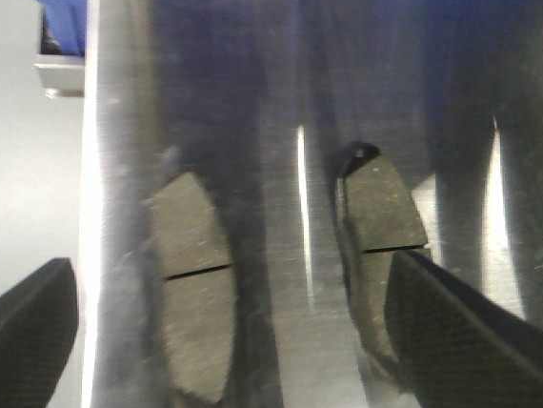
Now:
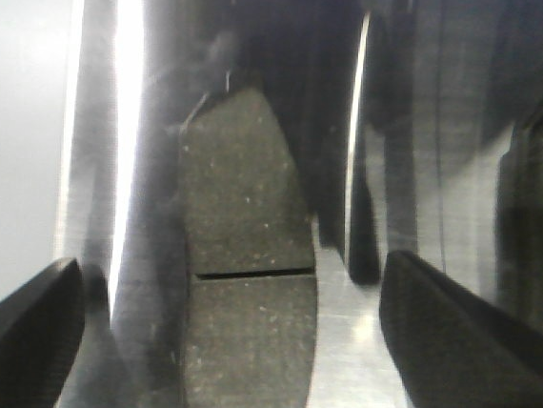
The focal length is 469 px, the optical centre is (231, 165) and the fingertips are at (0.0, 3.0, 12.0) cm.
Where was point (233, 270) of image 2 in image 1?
[185, 271]
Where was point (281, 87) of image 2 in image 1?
[205, 170]
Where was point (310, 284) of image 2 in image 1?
[227, 273]
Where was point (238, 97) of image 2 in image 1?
[180, 177]
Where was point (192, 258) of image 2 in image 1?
[161, 267]
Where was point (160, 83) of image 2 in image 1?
[136, 177]
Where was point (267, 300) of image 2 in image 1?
[205, 285]
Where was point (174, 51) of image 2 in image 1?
[143, 159]
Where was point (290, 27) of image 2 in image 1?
[208, 139]
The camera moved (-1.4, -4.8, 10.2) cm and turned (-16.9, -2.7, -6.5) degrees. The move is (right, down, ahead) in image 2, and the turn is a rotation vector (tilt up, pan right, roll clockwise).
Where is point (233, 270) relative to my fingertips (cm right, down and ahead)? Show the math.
Same point in image 1: (185, 271)
Lens distortion: small
Corrected for the turn = (185, 271) rotated by (16.9, 2.7, 6.5) degrees = (204, 127)
Shift in y = 127 − 270 = -143 px
Pixels from centre = 127 − 165 = -38 px
Depth = (focal length × move down − pixels from centre × move ahead) ÷ shift = (469 × (-4.8) − (-38) × 10.2) ÷ (-143) = (-2251.2 − (-387.6)) ÷ (-143) = -1863.6 ÷ (-143) = 13.0 cm
Right of the camera = (x − centre x) × depth ÷ focal length = (233 − 231) × 13.0 ÷ 469 = 0.1 cm
Down from the camera = (y − centre y) × depth ÷ focal length = (270 − 165) × 13.0 ÷ 469 = 2.9 cm
From the fingertips = (right, down, depth) − fingertips = (0.1, 2.9, 13.0) − (0.0, 3.0, 12.0) = (0.1, -0.1, 1.0) cm
Would closing now pinch that exact spot? maybe
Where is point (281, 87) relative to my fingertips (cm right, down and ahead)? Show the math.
Same point in image 1: (205, 170)
Lens distortion: small
Corrected for the turn = (205, 170) rotated by (16.9, 2.7, 6.5) degrees = (234, 26)
Shift in y = 26 − 87 = -61 px
Pixels from centre = 26 − 165 = -139 px
Depth = (focal length × move down − pixels from centre × move ahead) ÷ shift = (469 × (-4.8) − (-139) × 10.2) ÷ (-61) = (-2251.2 − (-1417.8)) ÷ (-61) = -833.4 ÷ (-61) = 13.7 cm
Right of the camera = (x − centre x) × depth ÷ focal length = (281 − 231) × 13.7 ÷ 469 = 1.5 cm
Down from the camera = (y − centre y) × depth ÷ focal length = (87 − 165) × 13.7 ÷ 469 = -2.3 cm
From the fingertips = (right, down, depth) − fingertips = (1.5, -2.3, 13.7) − (0.0, 3.0, 12.0) = (1.5, -5.3, 1.7) cm
Would closing now pinch that exact spot? no
